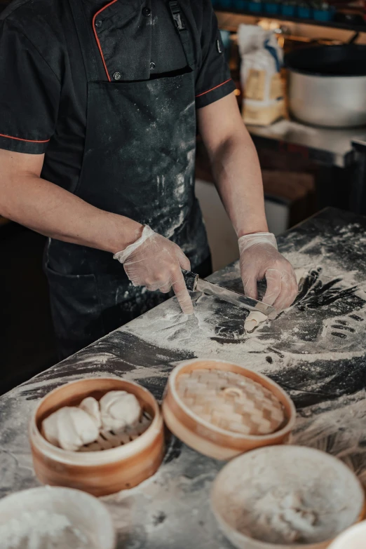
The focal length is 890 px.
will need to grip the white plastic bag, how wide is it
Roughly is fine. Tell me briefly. roughly 0.1 metres
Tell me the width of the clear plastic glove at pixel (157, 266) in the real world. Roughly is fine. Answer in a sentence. I'd estimate 0.1 metres.
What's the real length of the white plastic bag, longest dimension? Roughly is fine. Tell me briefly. Roughly 0.3 metres.
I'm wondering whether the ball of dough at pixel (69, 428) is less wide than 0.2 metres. yes
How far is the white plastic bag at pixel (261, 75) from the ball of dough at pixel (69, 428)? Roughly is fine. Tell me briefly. About 1.5 metres.
